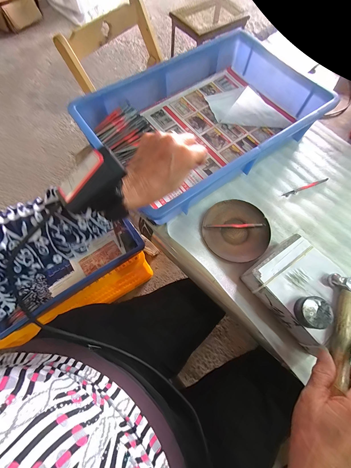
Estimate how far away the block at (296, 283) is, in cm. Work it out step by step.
Endpoints: (254, 263), (326, 341)
Actual size ≈ 15.5 cm
Size in the image = √((326 − 254)² + (341 − 263)²) = 106 px
Focal length ≈ 210 px
Depth = focal length × actual size / size in the image = 210 × 15.5 / 106 = 30.7 cm
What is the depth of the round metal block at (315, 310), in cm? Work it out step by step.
Endpoints: (293, 312), (333, 312)
Actual size ≈ 5.0 cm
Size in the image = 333 − 293 = 40 px
Depth = focal length × actual size / size in the image = 210 × 5.0 / 40 = 26.2 cm
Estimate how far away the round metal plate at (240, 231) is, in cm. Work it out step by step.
Endpoints: (200, 231), (271, 231)
Actual size ≈ 12.3 cm
Size in the image = 271 − 200 = 71 px
Depth = focal length × actual size / size in the image = 210 × 12.3 / 71 = 36.4 cm
